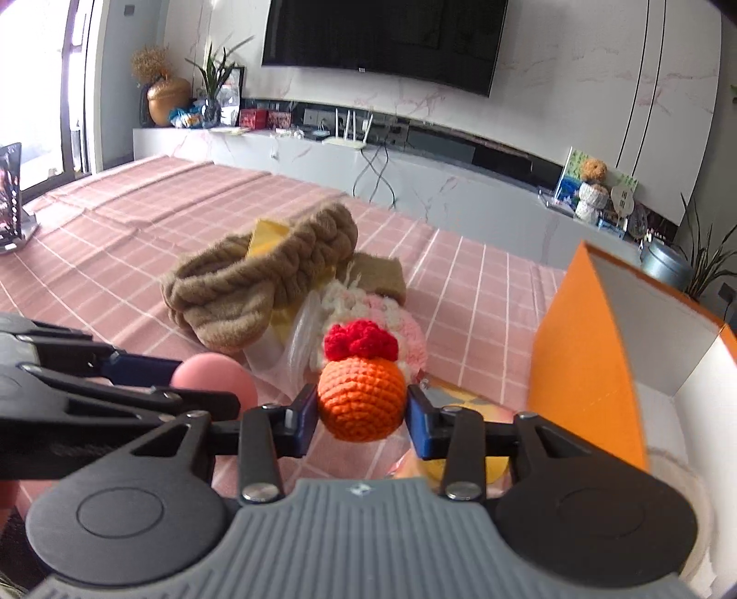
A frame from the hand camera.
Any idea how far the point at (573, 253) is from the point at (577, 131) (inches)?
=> 23.9
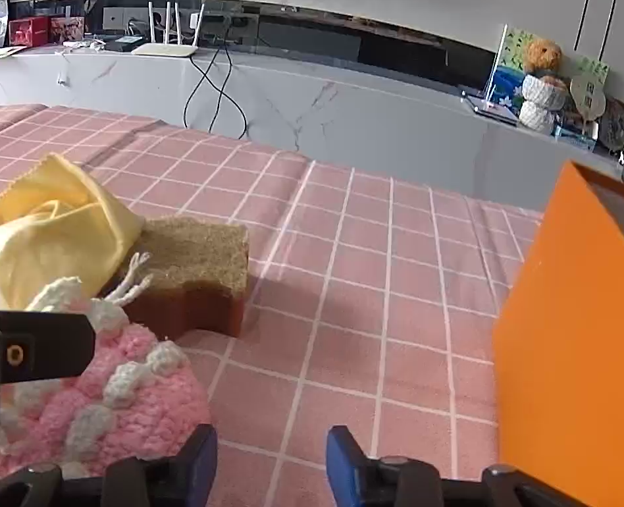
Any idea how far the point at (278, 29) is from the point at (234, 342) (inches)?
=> 61.3
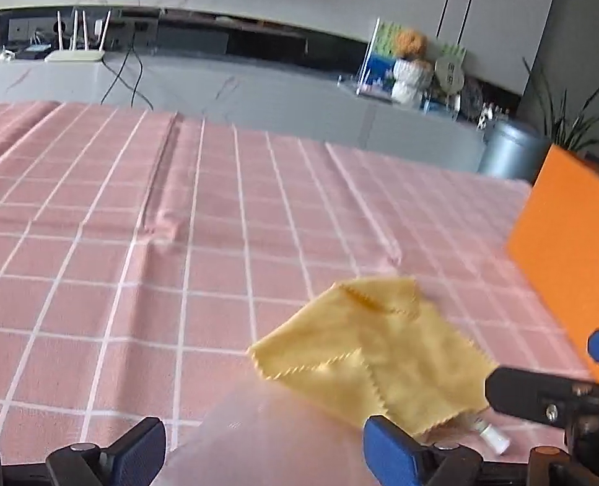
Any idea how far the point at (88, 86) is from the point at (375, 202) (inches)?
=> 50.7
